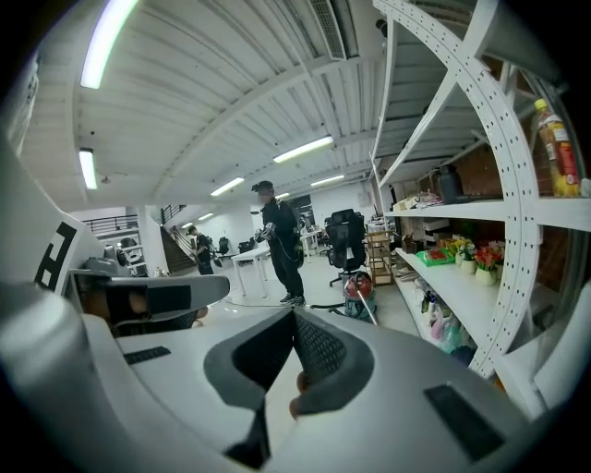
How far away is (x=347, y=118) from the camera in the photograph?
6.797 feet

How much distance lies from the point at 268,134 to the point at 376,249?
2.845 meters

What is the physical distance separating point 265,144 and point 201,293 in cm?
324.9

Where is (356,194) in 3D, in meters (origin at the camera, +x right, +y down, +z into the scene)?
(2.216, -1.569, 4.537)

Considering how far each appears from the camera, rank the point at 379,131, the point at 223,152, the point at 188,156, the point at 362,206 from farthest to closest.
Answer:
the point at 362,206
the point at 223,152
the point at 188,156
the point at 379,131

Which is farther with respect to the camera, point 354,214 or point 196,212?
point 196,212

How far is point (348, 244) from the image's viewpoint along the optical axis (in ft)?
6.061

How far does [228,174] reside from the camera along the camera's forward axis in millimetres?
3412

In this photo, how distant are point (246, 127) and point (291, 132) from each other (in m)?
0.882

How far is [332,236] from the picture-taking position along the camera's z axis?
6.167 ft

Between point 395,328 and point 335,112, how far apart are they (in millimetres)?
3170

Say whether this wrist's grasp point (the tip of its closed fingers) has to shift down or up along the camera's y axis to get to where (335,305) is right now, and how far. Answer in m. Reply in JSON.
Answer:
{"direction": "down", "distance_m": 0.761}

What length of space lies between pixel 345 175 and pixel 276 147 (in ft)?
9.175

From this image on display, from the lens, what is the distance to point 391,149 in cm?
145.1

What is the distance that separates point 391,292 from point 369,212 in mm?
3638

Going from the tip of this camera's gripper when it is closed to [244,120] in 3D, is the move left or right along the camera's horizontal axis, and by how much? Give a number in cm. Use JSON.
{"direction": "left", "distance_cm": 78.2}

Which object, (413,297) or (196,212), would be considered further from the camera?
(196,212)

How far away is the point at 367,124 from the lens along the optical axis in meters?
2.235

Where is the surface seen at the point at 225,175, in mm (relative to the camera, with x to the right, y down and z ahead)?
(-1858, -1761, 3428)

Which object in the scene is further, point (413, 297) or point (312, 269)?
point (312, 269)

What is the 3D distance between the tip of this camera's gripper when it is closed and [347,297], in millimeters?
1354

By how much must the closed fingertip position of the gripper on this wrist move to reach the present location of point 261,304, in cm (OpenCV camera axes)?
(-48.6, 95.9, 192.6)

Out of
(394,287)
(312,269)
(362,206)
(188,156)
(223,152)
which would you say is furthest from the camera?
(362,206)

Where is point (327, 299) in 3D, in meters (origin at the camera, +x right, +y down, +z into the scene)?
(0.468, 0.839, 1.824)

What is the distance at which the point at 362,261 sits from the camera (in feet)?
6.068

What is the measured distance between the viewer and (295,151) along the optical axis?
2.414 metres

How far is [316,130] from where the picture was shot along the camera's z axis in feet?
7.807
